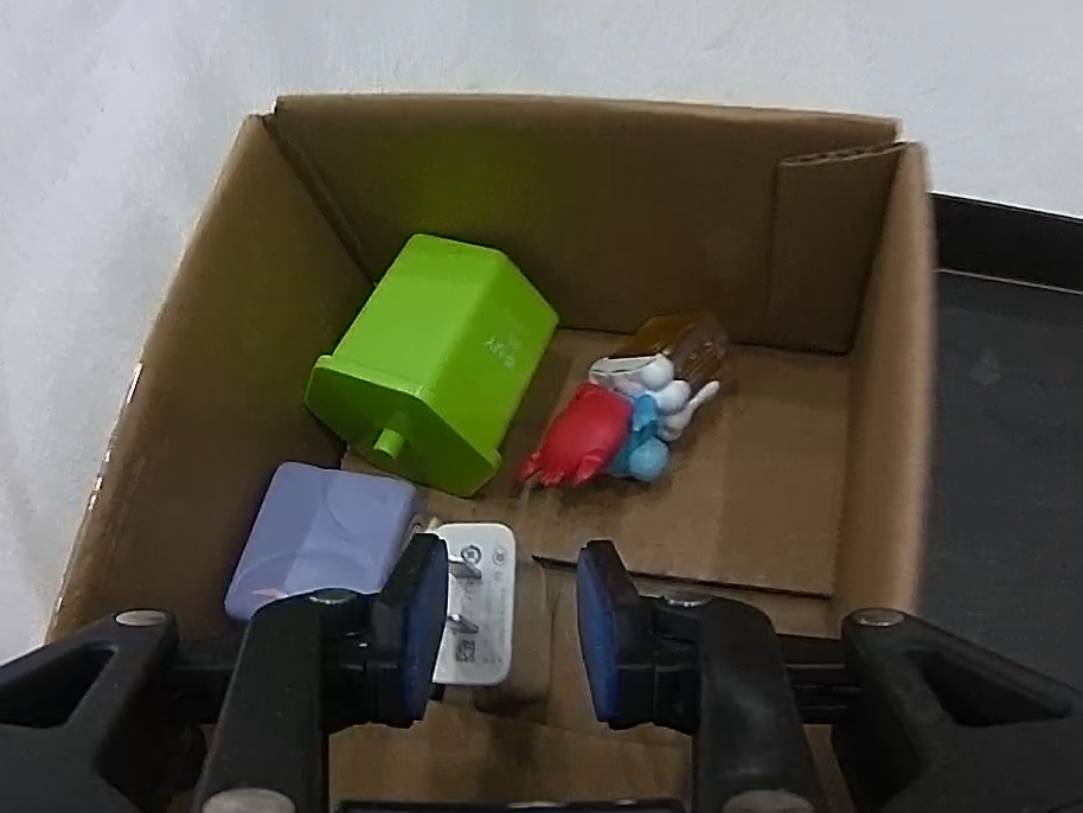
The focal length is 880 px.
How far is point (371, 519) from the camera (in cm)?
20.2
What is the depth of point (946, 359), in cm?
24.3
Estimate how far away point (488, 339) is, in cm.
21.8
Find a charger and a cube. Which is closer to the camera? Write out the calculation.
Charger: pixel (482, 606), depth ≈ 18.6 cm
Cube: pixel (437, 364), depth ≈ 20.7 cm
Depths: 18.6 < 20.7
Closer to the camera: charger
